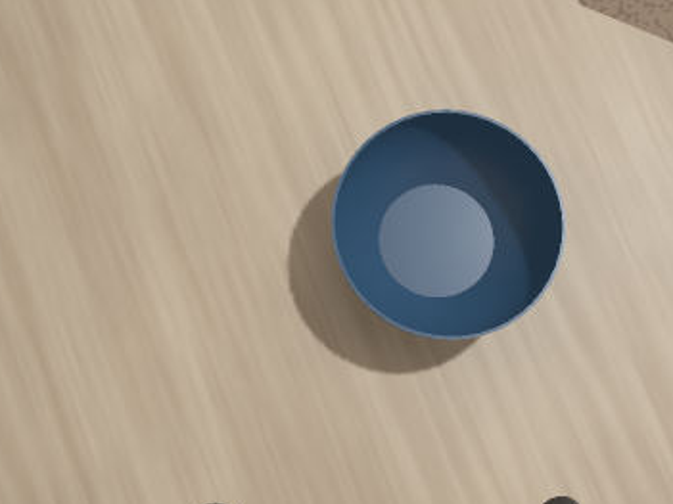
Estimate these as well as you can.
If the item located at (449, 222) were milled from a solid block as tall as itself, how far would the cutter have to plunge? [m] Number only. 0.03
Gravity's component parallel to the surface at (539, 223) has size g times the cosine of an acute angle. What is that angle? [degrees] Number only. 29
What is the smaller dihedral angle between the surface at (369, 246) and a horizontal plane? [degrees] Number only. 42
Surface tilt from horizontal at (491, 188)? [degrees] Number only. 44
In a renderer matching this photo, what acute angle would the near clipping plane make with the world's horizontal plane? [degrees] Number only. 12
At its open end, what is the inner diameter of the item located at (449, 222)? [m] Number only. 0.08
